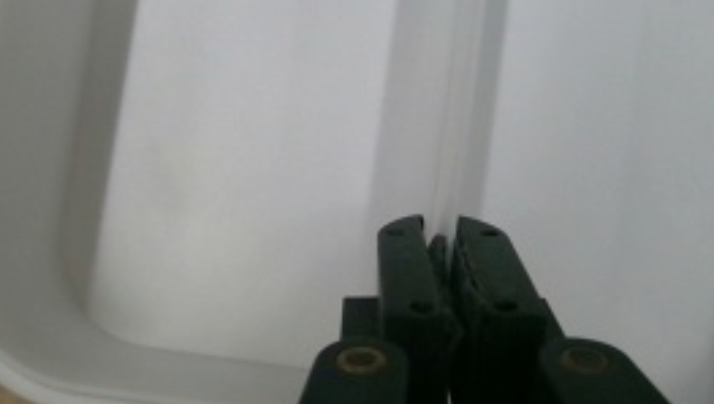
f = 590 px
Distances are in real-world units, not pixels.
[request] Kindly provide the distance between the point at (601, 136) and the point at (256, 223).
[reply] 0.114 m.
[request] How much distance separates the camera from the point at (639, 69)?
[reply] 0.191 m.
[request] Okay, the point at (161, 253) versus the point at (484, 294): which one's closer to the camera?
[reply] The point at (484, 294).
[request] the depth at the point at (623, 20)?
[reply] 0.193 m.
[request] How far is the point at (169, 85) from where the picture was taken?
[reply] 0.190 m.
